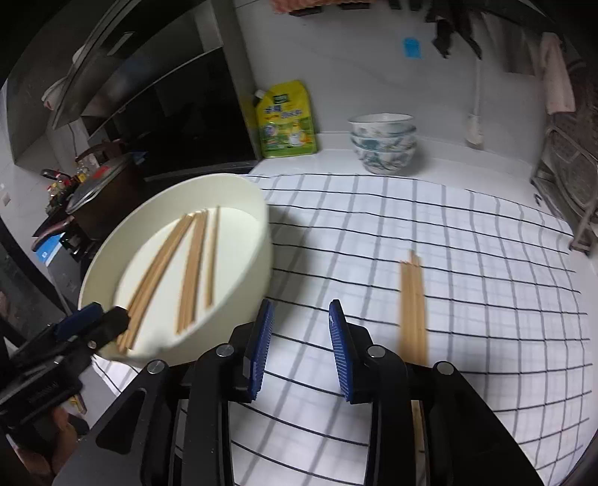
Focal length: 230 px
Along the camera's viewing axis, point (295,89) is 0.40 metres out.
The z-distance from the camera to point (174,76) is 0.35 metres.
The range from the camera to the checked cloth at pixel (467,232) is 0.26 metres.
When point (483,204) and point (415,289) are compared by camera distance, the farther is point (483,204).
